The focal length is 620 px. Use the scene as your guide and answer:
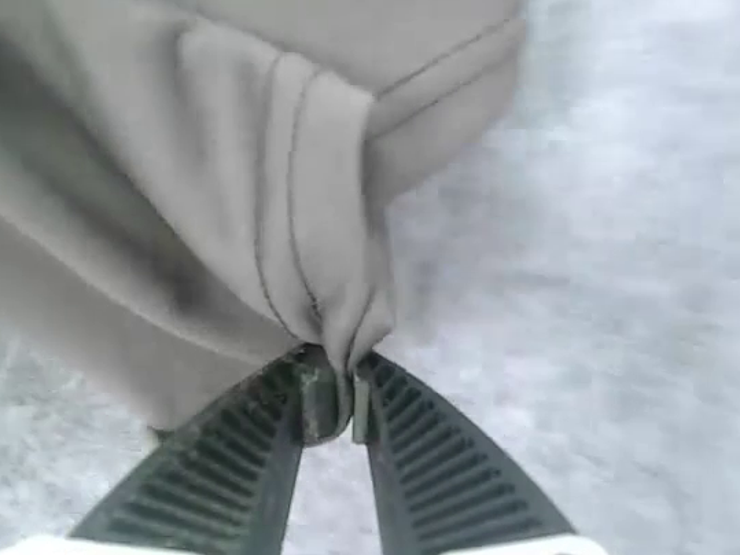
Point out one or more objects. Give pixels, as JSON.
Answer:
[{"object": "shirt", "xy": [207, 138]}]

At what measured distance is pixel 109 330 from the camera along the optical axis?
18.9cm

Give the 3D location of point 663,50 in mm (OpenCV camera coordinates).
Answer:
(91, -70, 189)

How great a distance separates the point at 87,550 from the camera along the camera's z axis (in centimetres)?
7.4

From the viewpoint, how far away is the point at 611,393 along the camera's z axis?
225 mm

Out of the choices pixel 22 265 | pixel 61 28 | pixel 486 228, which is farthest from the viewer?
pixel 486 228

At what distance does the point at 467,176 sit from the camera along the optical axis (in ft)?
0.647

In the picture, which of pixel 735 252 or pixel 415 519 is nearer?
pixel 415 519

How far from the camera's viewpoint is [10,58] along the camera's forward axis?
160mm

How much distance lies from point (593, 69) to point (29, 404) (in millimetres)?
212

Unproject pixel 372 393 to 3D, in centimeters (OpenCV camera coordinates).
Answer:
(0.1, 2.2, 11.9)

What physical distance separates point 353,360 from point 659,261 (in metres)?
0.131

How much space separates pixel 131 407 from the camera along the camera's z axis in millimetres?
197

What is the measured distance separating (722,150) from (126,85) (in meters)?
0.182

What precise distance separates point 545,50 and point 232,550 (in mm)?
165

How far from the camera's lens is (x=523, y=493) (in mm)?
91

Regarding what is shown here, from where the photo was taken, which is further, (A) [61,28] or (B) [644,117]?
(B) [644,117]

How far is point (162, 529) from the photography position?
0.271 ft
